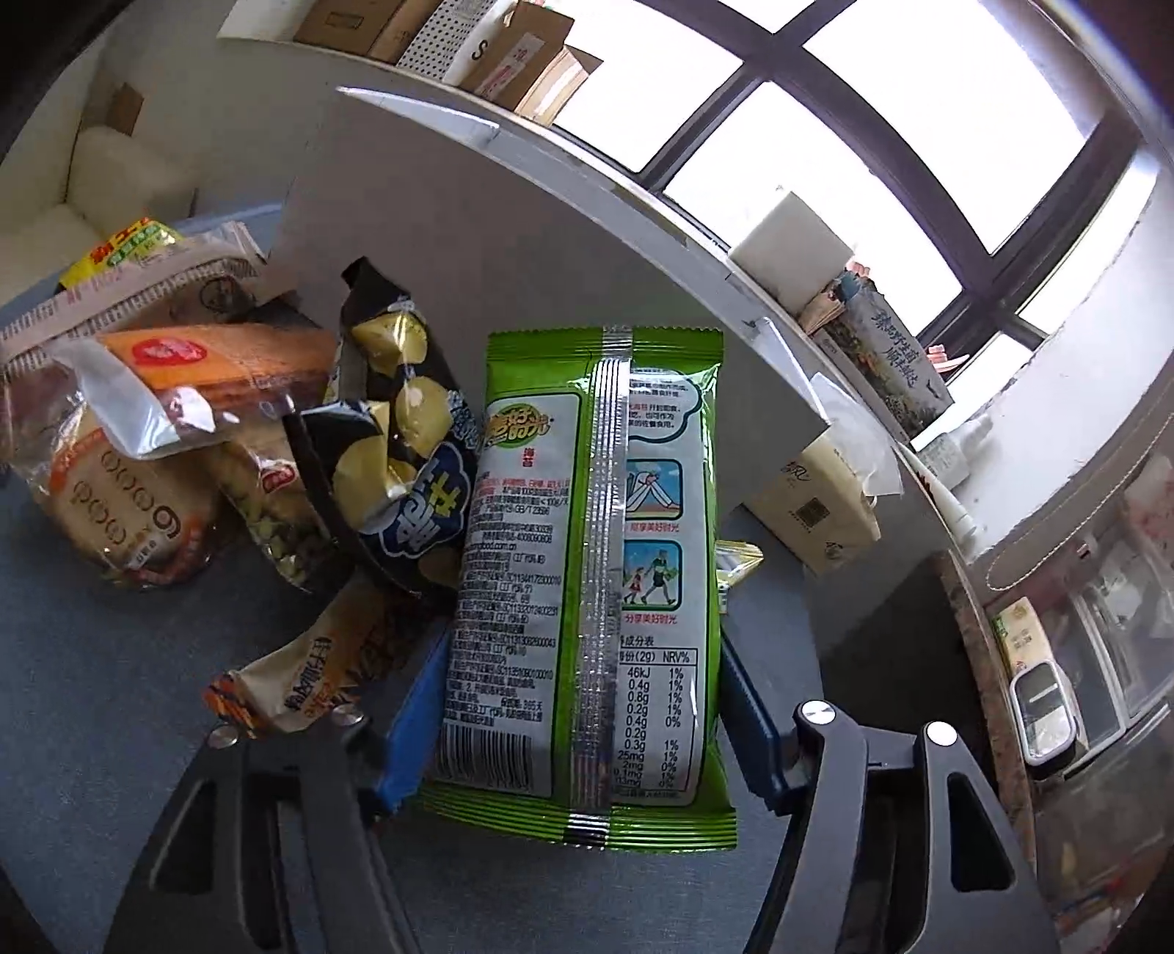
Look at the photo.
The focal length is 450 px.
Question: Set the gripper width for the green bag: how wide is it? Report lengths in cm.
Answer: 5.9

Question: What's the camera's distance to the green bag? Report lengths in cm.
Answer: 8.8

